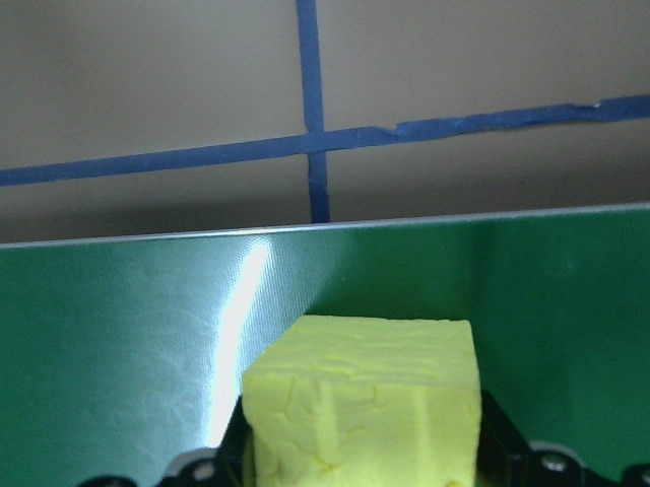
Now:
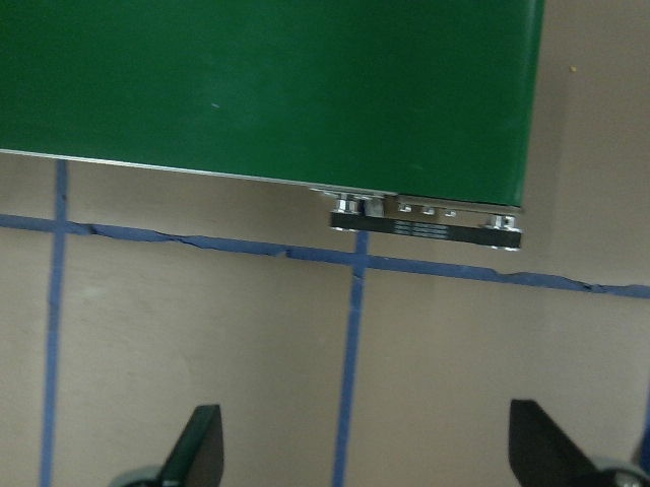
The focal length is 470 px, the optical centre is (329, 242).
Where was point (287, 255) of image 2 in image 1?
out of view
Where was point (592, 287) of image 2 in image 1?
out of view
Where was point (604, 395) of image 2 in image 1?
out of view
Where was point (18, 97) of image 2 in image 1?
out of view
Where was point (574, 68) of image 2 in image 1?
out of view
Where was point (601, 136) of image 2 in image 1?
out of view
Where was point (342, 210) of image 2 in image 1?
out of view
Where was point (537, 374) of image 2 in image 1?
out of view
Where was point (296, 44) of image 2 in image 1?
out of view
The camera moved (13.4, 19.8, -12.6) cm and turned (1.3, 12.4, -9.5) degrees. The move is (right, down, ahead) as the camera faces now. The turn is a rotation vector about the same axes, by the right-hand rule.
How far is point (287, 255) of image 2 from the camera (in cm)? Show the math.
Match in image 1: out of view, so can't triangulate
Depth ≈ 37.1 cm
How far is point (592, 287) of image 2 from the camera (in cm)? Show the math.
Match in image 1: out of view, so can't triangulate
Depth ≈ 36.3 cm
